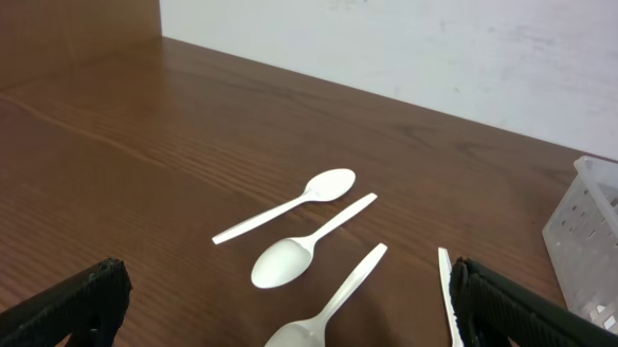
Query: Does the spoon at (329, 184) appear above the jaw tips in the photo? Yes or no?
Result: yes
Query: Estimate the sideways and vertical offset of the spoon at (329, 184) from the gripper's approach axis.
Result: 47 mm to the right / 117 mm down
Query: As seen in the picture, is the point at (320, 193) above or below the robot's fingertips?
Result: above
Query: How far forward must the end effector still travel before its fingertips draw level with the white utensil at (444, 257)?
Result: 174 mm
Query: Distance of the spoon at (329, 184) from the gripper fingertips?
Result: 278 mm
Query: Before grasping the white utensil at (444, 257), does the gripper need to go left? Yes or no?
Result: no
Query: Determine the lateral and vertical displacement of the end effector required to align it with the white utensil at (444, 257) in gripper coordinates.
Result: 148 mm to the right / 152 mm down
